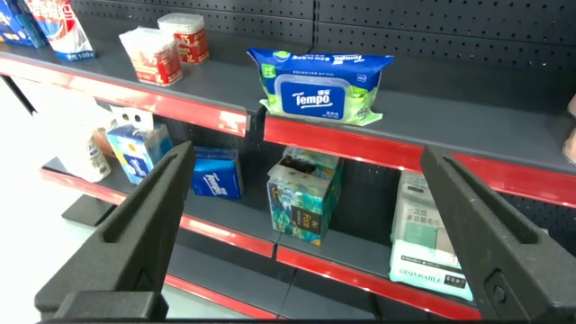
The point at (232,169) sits 0.759 m from the camera.
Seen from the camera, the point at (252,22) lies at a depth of 0.694 m.
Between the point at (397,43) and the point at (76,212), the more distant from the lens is the point at (76,212).
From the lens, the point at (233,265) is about 1.042 m away.
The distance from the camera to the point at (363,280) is 0.684 m.
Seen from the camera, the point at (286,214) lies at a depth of 0.696 m.
